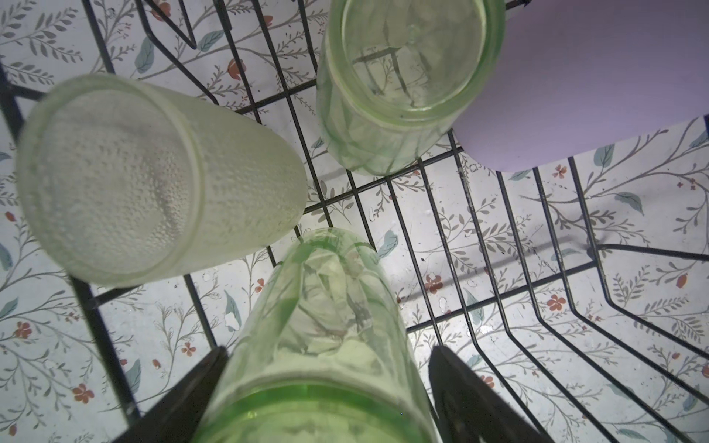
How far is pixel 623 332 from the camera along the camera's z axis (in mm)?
209

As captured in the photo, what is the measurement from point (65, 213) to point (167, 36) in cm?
19.6

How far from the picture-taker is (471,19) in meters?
0.087

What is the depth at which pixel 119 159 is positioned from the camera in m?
0.070

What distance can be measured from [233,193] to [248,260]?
0.459 feet

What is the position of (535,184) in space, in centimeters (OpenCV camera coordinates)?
(16.6, -2.7, 20.2)

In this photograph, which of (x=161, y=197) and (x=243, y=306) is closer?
(x=161, y=197)

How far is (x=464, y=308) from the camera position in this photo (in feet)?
0.627

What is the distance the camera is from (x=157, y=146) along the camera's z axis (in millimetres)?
69

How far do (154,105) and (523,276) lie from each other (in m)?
0.263

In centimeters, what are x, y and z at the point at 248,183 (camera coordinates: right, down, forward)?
(-3.3, -1.3, 9.7)

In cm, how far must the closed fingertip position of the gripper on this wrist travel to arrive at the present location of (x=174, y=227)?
7.0

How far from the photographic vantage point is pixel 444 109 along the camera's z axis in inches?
3.61

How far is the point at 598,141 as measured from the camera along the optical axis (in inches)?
4.46

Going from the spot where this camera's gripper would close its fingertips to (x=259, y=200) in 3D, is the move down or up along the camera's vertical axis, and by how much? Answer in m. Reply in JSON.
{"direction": "up", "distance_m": 0.059}

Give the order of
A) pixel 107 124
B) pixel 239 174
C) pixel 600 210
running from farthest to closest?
pixel 600 210, pixel 239 174, pixel 107 124

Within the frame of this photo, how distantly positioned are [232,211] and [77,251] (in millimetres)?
46

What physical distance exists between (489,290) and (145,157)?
244 millimetres

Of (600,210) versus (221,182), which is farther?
(600,210)

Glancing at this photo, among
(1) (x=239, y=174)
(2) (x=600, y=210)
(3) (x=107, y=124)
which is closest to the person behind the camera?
(3) (x=107, y=124)

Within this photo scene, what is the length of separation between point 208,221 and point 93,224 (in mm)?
33

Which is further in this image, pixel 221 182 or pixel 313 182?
pixel 313 182

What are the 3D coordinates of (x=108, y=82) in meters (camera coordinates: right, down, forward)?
(-0.062, -0.036, 0.068)

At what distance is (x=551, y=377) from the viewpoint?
0.210 meters

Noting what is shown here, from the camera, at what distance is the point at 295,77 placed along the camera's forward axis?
0.661 feet

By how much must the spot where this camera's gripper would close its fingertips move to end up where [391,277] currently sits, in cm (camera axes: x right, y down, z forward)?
(5.1, -0.5, 11.8)

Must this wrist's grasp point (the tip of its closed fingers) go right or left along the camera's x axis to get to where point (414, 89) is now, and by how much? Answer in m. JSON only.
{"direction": "right", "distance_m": 0.031}
